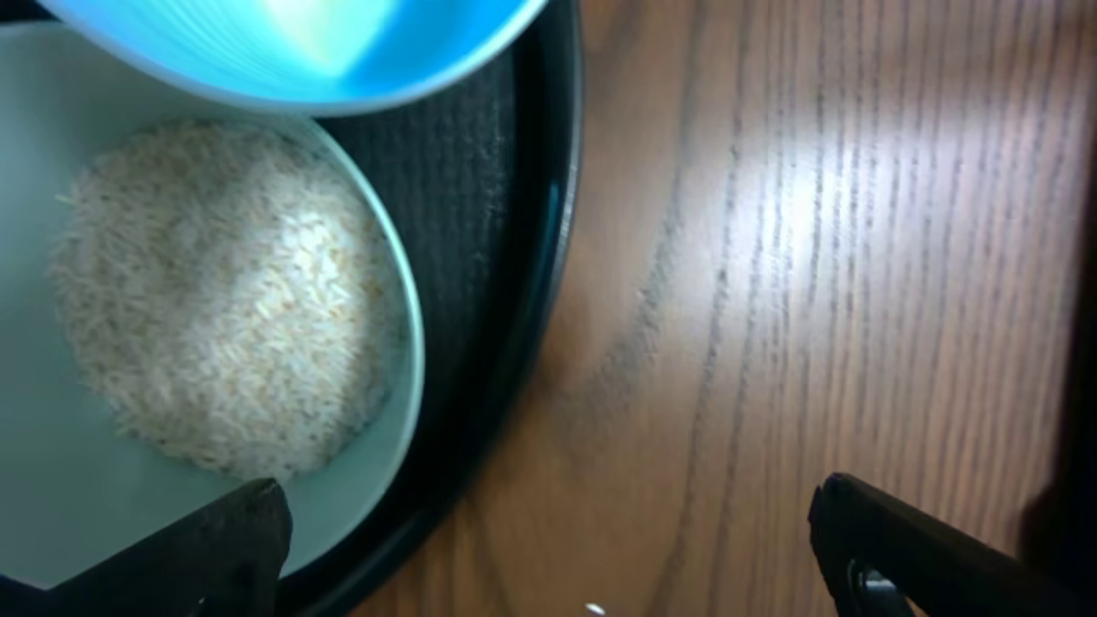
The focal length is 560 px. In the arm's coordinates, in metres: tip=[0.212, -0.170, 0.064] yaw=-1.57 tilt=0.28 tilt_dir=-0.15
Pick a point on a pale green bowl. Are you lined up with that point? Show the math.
Pale green bowl: pixel (69, 480)
Spot straight below the gripper: (537, 376)
Error right in the image ≈ -0.113 m
Error up in the image ≈ -0.015 m
Image right, in the arm's axes = (cos(yaw), sin(yaw)) = (cos(-1.57), sin(-1.57)) = (0.001, -1.000)
Image up, in the arm's axes = (-sin(yaw), cos(yaw)) = (1.000, 0.001)
Move = error right × image right + error up × image up = -0.113 × (0.001, -1.000) + (-0.015) × (1.000, 0.001) = (-0.015, 0.113) m
Target = tip + move = (0.212, -0.170) + (-0.015, 0.113) = (0.197, -0.057) m
Distance to move = √((-0.015)² + 0.113²) = 0.114 m
Lined up (within 0.02 m)? 0.114 ≥ 0.02, so no
